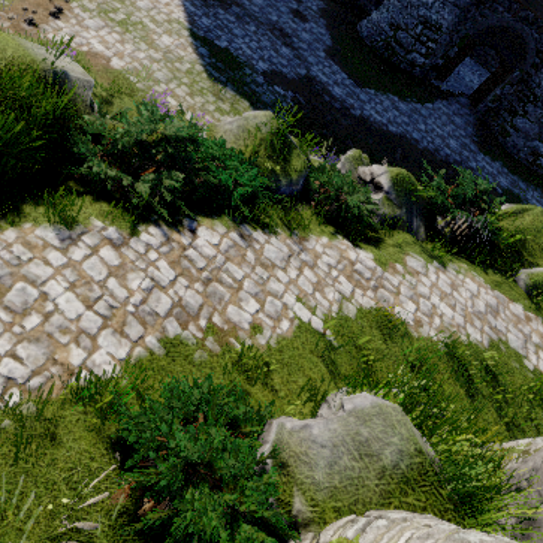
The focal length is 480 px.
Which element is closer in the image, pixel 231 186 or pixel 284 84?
pixel 231 186

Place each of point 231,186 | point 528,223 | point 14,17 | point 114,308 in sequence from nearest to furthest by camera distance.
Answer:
point 114,308 → point 231,186 → point 14,17 → point 528,223

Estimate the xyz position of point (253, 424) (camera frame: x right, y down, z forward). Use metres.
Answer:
(-0.26, 1.74, 6.00)

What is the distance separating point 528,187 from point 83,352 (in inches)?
916

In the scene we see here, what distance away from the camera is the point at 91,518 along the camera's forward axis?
483cm

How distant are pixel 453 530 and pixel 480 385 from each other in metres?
5.88

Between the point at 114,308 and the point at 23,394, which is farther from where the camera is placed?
the point at 114,308

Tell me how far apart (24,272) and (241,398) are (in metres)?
3.06

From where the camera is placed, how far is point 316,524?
5402 millimetres

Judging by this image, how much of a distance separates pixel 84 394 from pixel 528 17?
1004 inches

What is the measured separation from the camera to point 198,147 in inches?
333

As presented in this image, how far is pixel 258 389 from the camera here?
701cm

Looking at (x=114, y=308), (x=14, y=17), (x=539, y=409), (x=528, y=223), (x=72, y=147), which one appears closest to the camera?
(x=114, y=308)

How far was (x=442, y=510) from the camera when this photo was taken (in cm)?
573

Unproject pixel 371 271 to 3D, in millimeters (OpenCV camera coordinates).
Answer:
(1995, -84, 10286)

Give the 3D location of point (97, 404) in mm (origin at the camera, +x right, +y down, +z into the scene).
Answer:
(-1903, 1403, 5263)

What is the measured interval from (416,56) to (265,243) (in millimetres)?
19819

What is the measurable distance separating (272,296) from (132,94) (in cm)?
789

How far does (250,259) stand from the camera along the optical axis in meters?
8.39

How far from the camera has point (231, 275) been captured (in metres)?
7.95

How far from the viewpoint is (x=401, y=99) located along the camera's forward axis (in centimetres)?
2226

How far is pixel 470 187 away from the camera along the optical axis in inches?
527
